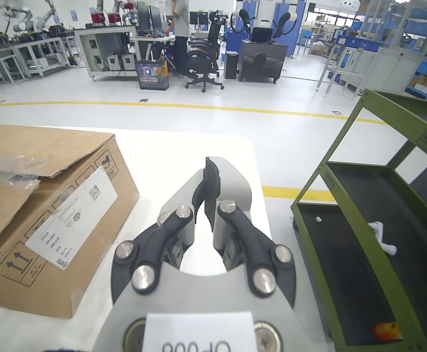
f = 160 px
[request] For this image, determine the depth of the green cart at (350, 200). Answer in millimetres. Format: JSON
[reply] {"result_mm": 558}
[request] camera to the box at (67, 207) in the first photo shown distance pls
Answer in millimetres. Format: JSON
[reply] {"result_mm": 197}
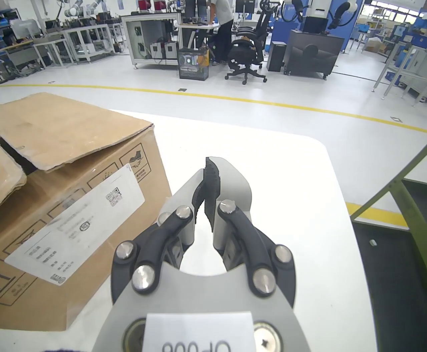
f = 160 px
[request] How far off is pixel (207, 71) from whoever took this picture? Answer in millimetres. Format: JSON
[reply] {"result_mm": 2616}
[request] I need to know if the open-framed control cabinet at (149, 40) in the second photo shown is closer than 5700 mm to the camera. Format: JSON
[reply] {"result": true}
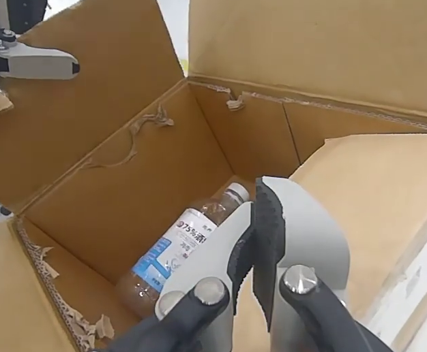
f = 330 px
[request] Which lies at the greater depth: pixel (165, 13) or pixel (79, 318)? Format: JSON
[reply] {"result": "pixel (165, 13)"}
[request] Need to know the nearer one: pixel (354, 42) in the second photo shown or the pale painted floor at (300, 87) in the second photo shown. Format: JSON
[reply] {"result": "pale painted floor at (300, 87) in the second photo shown"}
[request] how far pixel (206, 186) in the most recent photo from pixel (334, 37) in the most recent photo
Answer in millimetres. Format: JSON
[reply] {"result_mm": 238}
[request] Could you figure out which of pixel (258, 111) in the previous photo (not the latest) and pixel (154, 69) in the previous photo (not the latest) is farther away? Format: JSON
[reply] {"result": "pixel (154, 69) in the previous photo (not the latest)"}
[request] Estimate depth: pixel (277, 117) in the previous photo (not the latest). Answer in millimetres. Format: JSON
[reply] {"result_mm": 1802}
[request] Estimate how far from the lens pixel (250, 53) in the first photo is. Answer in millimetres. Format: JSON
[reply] {"result_mm": 2820}
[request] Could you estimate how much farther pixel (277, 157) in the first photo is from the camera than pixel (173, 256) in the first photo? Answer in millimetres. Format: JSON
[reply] {"result_mm": 1400}
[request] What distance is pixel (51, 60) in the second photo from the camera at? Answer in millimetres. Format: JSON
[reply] {"result_mm": 3772}
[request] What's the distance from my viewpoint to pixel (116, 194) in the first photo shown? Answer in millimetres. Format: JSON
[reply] {"result_mm": 289}
